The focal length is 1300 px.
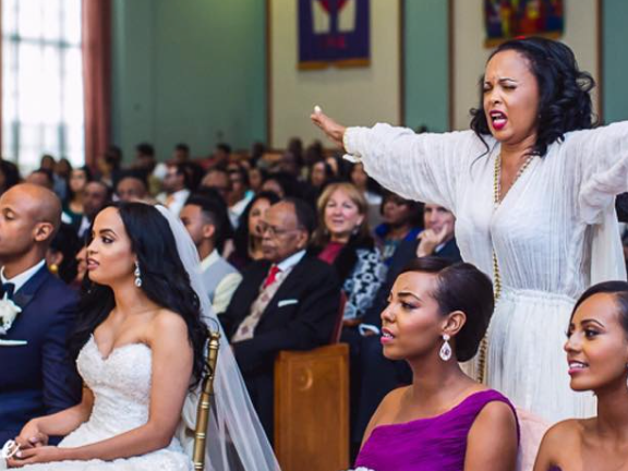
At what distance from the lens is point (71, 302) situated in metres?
3.97

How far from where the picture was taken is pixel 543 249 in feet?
9.68

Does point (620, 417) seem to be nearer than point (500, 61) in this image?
Yes

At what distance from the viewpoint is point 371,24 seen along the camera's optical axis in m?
17.0

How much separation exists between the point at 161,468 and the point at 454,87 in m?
13.5

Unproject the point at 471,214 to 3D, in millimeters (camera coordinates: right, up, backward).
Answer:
(376, 51, -3078)

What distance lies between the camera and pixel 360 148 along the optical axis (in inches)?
131

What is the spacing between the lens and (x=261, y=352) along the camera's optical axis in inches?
190

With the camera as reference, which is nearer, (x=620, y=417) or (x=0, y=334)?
(x=620, y=417)

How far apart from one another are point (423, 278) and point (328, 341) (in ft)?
6.88

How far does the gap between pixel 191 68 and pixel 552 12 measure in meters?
4.70

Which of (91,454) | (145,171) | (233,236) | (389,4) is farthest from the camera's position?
(389,4)

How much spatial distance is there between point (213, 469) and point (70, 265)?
2.06 m

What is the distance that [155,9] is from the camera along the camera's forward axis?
53.2ft

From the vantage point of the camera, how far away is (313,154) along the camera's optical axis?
508 inches

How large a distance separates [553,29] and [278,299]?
1153cm

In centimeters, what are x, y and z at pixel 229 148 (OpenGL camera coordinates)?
(-106, 109, -1624)

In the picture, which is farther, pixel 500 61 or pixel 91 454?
pixel 91 454

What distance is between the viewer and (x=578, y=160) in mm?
2890

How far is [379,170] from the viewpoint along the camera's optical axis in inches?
131

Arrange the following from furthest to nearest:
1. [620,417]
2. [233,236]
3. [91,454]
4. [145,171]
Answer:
1. [145,171]
2. [233,236]
3. [91,454]
4. [620,417]

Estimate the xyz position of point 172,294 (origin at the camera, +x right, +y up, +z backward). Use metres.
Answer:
(-0.39, -0.17, -3.66)

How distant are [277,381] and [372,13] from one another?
12753 mm
